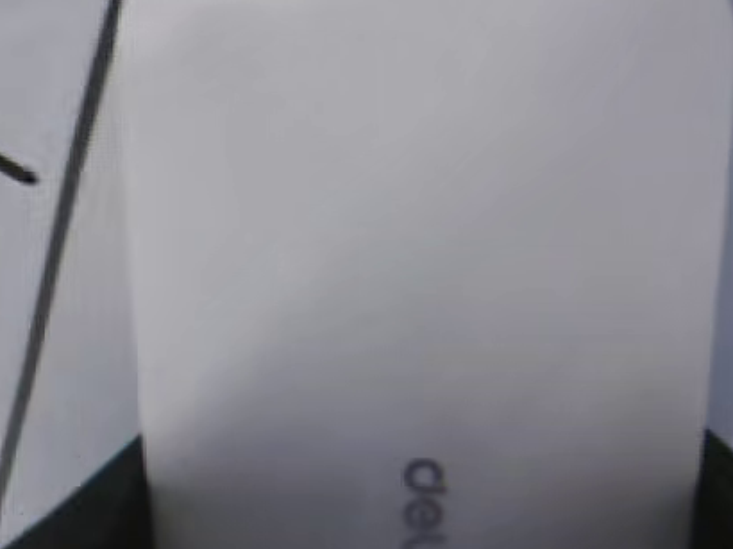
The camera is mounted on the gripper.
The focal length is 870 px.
The eraser at x=424, y=297 is at a depth of 89 millimeters.
The spot at x=671, y=8 and the eraser at x=424, y=297 sit about 36 millimeters from each other.
Looking at the spot at x=4, y=503 and the spot at x=233, y=274, the camera sits closer to the spot at x=233, y=274.
The spot at x=605, y=244 is at a depth of 87 millimeters.
The camera sees the spot at x=45, y=426 at a depth of 164 millimeters.
The real-world distance between the spot at x=4, y=503 and the spot at x=385, y=172 is approximately 121 millimeters.
